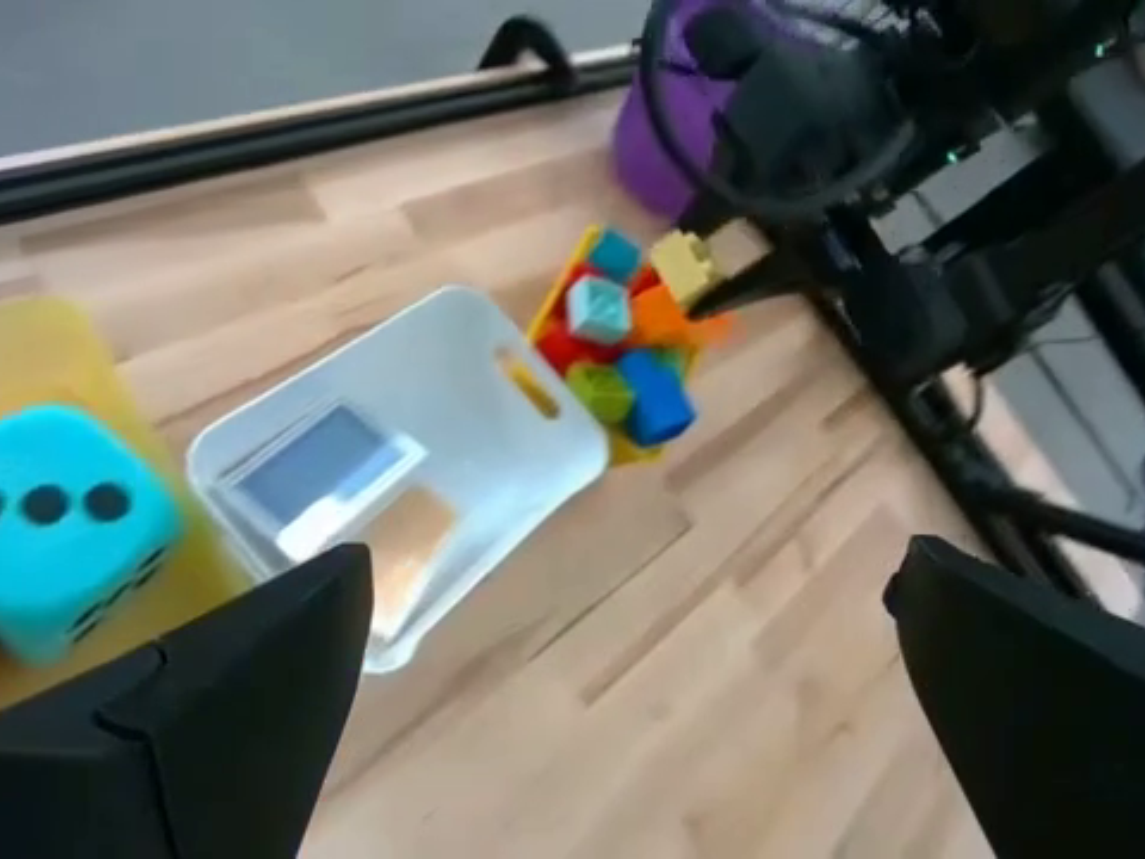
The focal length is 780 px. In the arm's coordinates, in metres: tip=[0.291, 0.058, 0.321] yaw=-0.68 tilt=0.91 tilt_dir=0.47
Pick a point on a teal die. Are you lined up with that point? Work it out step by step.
Teal die: pixel (32, 518)
Where the gripper would land, going straight down: (262, 743)
Offset right in the image ~ -0.109 m
Offset up in the image ~ 0.070 m
Image right, in the arm's axes = (cos(yaw), sin(yaw)) = (cos(-0.68), sin(-0.68)) = (0.778, -0.629)
Image up, in the arm's axes = (-sin(yaw), cos(yaw)) = (0.629, 0.778)
Move = offset right * image right + offset up * image up = -0.109 * (0.778, -0.629) + 0.070 * (0.629, 0.778) = (-0.041, 0.123) m
New position = tip + move = (0.291, 0.058) + (-0.041, 0.123) = (0.250, 0.181) m
Length of the move = sqrt((-0.041)**2 + 0.123**2) = 0.130 m
Lined up (within 0.02 m)? 0.130 >= 0.02, so no
